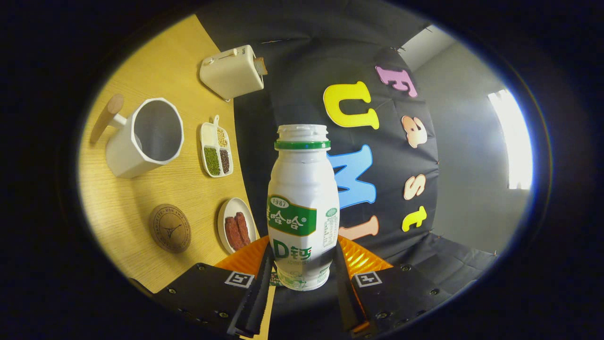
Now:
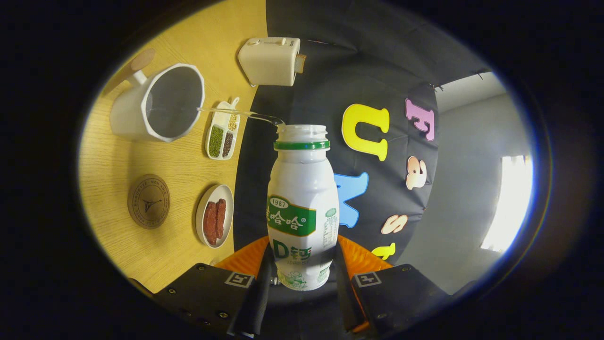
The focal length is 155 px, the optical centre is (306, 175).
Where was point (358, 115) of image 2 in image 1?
[337, 94]
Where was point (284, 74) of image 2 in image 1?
[251, 81]
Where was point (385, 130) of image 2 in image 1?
[368, 100]
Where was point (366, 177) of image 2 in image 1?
[368, 149]
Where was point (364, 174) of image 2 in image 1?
[365, 147]
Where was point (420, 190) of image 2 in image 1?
[425, 145]
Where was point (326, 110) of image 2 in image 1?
[307, 100]
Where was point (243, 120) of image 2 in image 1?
[231, 134]
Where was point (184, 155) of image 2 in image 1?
[188, 180]
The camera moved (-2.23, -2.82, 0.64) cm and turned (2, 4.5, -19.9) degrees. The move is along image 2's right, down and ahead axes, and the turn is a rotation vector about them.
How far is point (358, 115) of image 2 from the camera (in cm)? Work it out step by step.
Match in image 1: (337, 94)
Lens distortion: too large to triangulate
Depth: about 82.3 cm
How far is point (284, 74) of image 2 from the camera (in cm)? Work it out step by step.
Match in image 1: (251, 81)
Lens distortion: too large to triangulate
Depth: about 51.3 cm
